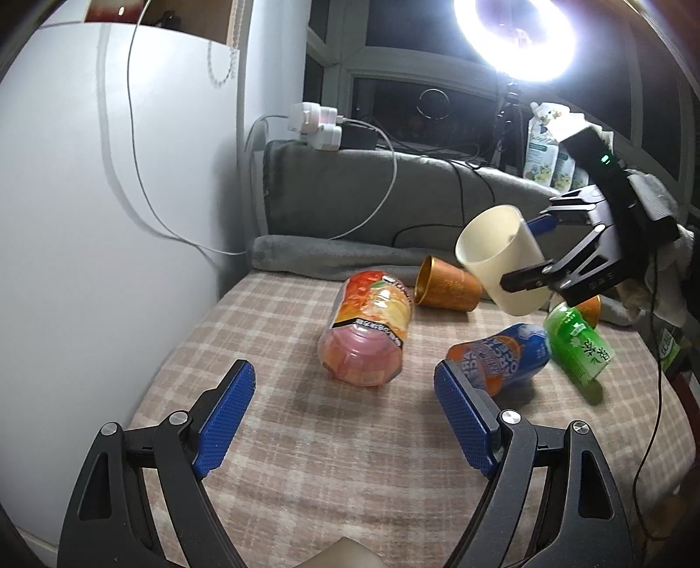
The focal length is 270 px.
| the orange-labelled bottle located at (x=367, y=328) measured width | 6.6 cm |
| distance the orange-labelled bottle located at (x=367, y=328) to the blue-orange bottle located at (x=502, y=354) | 12.9 cm |
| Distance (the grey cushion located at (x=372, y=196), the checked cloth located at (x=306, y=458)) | 35.1 cm |
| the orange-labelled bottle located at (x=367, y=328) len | 11.0 cm |
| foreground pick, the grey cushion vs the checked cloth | the checked cloth |
